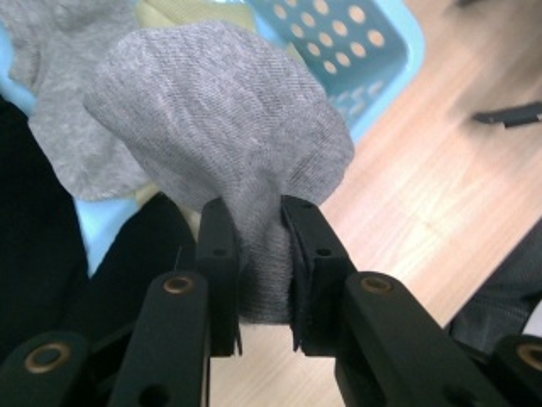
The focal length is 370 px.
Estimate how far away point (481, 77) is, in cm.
27.0
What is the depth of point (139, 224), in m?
0.225
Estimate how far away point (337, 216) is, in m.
0.259
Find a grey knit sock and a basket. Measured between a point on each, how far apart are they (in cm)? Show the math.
Grey knit sock: at (227, 124), depth: about 10.4 cm
Basket: at (354, 38), depth: about 19.1 cm
Difference in the image plane: about 9.4 cm
Depth difference = 19.1 - 10.4 = 8.7 cm
Total distance = sqrt(difference in the image plane^2 + depth difference^2) = sqrt(9.4^2 + 8.7^2) = 12.8 cm
